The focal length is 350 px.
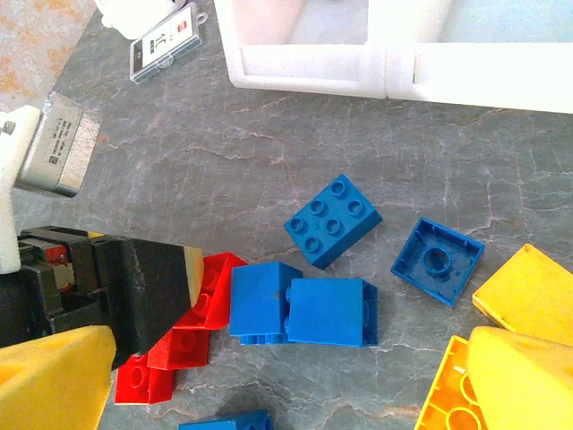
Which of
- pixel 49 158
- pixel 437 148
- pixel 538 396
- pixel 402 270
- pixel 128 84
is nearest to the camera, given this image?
pixel 538 396

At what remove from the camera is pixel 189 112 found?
31.9 centimetres

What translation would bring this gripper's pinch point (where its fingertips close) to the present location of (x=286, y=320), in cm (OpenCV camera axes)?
(-0.3, 2.2, 9.0)

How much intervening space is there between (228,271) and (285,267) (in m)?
0.036

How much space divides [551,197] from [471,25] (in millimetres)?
120

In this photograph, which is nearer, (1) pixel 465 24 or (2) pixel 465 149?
(2) pixel 465 149

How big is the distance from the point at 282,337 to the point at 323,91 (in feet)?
0.493

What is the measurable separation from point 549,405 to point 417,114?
0.184 metres

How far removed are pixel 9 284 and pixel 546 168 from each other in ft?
0.822

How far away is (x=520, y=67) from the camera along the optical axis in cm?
15.9

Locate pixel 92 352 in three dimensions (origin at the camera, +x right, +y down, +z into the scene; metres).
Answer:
(-0.047, 0.034, 0.083)

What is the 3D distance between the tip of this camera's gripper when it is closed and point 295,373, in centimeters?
12.3

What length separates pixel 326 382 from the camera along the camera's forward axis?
0.630 ft

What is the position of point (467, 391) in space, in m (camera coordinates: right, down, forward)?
(0.075, 0.076, 0.146)

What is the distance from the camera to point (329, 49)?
209 millimetres

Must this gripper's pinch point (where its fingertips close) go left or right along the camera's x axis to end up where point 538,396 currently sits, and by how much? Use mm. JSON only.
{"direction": "right", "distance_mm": 48}

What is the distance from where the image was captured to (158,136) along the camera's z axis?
328mm

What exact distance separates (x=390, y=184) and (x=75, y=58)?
0.468m

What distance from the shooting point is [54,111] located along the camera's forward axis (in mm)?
152

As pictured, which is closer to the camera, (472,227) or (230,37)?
(472,227)

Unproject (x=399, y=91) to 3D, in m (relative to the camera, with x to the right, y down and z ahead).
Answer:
(0.061, -0.067, 0.194)

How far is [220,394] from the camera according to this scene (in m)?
0.217

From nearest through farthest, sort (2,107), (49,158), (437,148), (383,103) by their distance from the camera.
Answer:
(49,158) → (437,148) → (383,103) → (2,107)

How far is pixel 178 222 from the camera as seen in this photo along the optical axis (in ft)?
0.921

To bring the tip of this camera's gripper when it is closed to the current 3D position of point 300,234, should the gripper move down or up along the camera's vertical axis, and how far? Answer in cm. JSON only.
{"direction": "up", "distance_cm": 2.2}

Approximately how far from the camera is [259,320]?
187 millimetres

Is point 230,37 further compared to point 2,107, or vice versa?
point 2,107
